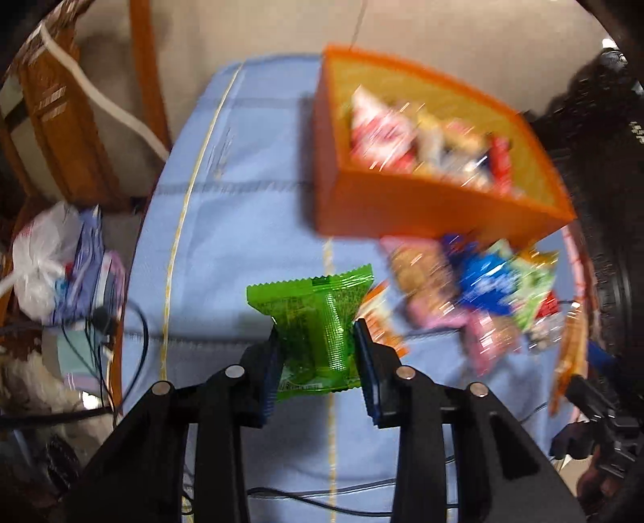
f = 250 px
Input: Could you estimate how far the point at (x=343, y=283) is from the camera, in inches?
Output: 4.3
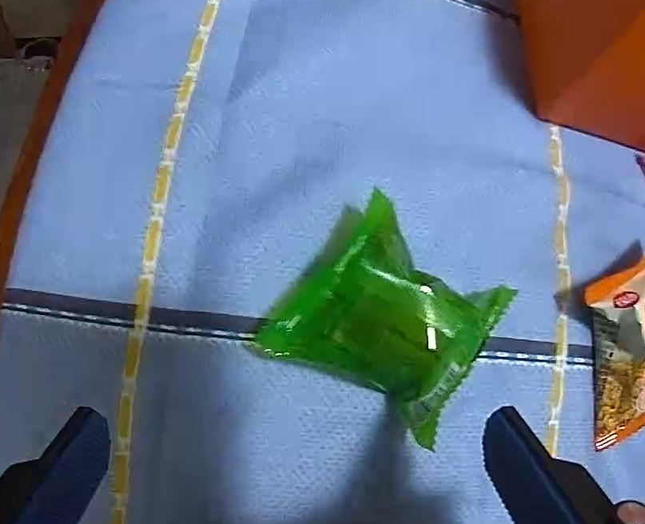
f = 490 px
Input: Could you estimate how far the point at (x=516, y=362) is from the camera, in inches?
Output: 6.8
